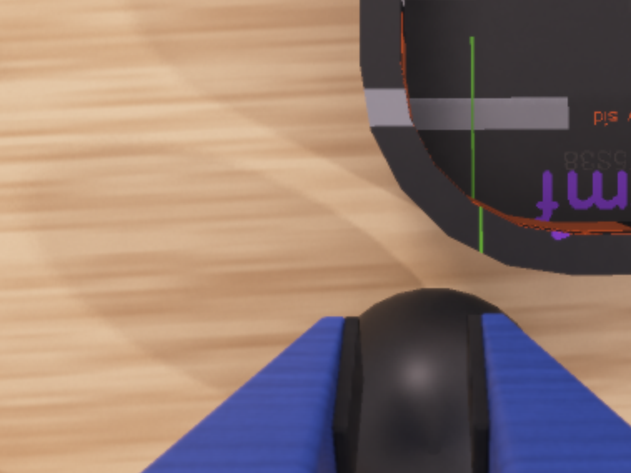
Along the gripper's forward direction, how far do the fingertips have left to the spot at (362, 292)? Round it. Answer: ~5 cm
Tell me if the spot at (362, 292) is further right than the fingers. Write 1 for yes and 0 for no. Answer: 0
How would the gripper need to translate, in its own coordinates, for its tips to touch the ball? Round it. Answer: right: 0 cm / down: 2 cm / forward: 0 cm
